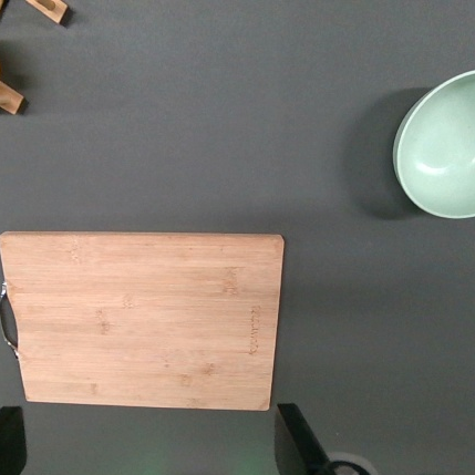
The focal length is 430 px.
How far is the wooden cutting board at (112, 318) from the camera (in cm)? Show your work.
Physical size ≈ 32.2 cm
Edge pixels: (15, 317), (275, 322)
Apparent size = √((275 − 15)² + (322 − 317)²) = 260 px
Distance = focal length × physical size / apparent size = 430 × 32.2 / 260 = 53.3 cm
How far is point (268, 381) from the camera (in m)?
0.55
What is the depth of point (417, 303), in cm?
51.0
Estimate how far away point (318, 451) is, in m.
0.12
